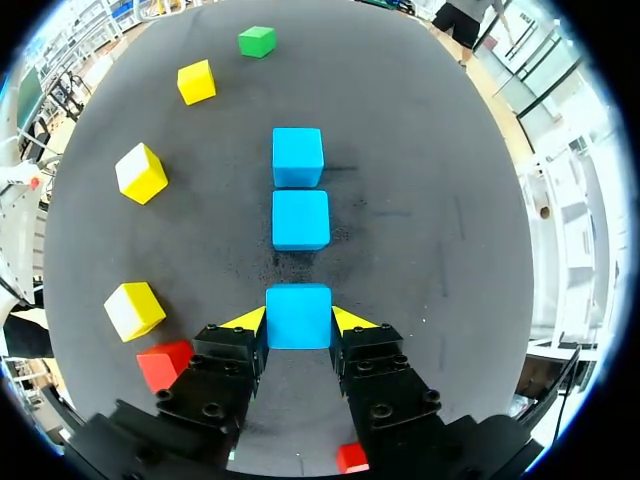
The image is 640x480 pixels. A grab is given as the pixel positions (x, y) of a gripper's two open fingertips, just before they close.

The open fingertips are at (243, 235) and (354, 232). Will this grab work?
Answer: Yes

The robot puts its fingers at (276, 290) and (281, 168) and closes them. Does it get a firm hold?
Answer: No

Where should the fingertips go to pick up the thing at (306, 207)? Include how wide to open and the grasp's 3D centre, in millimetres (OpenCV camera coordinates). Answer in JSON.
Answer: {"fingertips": [[257, 225], [340, 225]], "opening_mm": 50, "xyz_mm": [-5, -5, 128]}

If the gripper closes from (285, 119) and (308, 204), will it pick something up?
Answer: No

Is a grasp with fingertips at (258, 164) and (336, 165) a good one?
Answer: Yes

